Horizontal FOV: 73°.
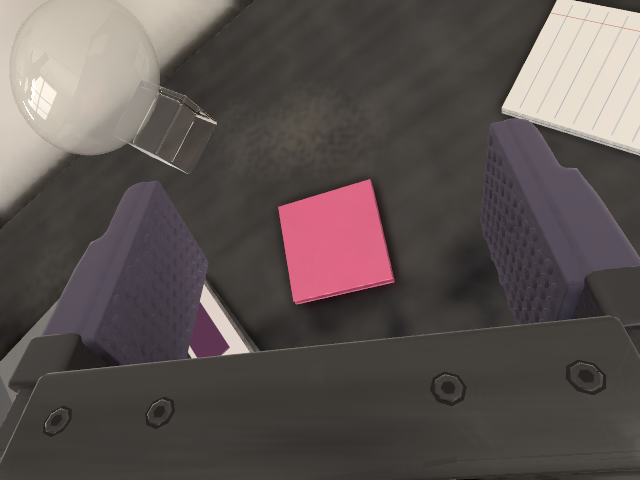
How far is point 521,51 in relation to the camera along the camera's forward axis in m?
0.319

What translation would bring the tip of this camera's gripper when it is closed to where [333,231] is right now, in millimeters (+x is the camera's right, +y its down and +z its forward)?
(8, 5, 194)

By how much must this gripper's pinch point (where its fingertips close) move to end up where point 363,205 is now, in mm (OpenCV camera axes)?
(30, -14, 190)

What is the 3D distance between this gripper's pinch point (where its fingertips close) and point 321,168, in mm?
228

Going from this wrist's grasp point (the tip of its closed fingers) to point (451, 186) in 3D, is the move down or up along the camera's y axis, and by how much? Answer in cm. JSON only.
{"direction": "up", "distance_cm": 2.8}

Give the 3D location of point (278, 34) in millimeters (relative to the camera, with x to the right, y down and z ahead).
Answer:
(-38, -188, 397)

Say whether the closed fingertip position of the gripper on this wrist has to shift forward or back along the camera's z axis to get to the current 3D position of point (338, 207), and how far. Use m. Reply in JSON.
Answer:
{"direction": "forward", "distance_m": 0.197}

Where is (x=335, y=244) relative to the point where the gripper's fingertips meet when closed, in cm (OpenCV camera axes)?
(0.9, 1.4, 19.1)

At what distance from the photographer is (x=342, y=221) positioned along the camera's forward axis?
0.324m

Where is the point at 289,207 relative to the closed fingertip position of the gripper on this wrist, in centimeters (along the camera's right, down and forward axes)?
(-2.6, -1.4, 21.0)

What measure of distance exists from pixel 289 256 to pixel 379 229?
72mm

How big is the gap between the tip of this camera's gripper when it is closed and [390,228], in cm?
20.0

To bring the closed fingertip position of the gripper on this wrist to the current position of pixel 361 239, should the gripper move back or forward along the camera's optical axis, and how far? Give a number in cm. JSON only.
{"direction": "forward", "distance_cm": 18.5}

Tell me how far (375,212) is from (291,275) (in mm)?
79

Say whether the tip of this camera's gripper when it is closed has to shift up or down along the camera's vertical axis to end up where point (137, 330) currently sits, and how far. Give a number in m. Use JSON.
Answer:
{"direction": "down", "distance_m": 0.033}

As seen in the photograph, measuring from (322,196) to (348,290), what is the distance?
0.075 metres

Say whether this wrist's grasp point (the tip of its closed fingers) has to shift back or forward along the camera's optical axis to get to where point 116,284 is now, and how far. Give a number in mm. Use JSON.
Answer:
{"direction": "back", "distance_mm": 32}

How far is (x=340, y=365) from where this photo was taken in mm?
66

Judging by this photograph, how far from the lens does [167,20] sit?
1.358 ft

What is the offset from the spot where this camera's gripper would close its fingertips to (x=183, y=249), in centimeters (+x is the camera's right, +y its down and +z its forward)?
(-4.4, 1.4, 0.3)
